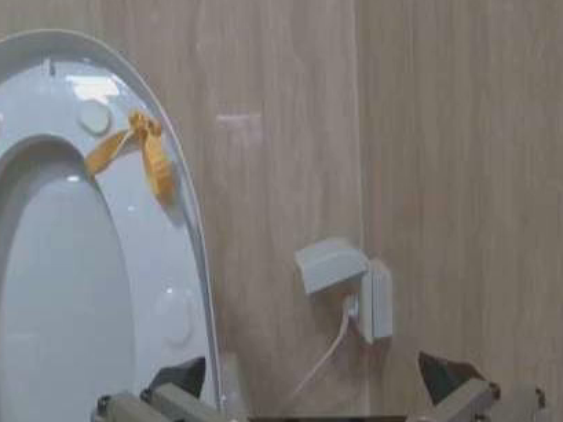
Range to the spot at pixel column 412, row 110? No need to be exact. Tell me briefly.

Roughly 60 centimetres from the viewpoint.

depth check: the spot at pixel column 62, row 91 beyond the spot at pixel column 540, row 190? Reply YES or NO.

YES

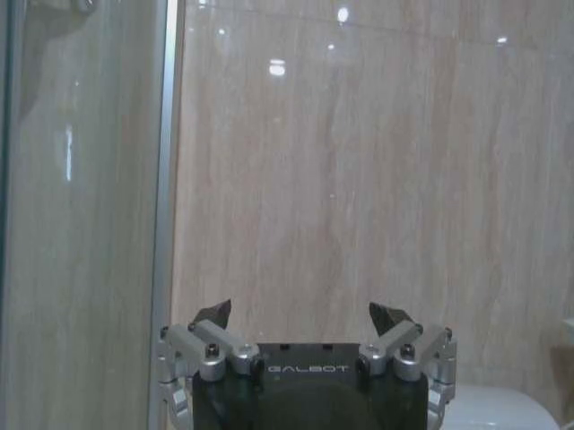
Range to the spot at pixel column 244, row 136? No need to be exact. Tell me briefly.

Roughly 64 centimetres from the viewpoint.

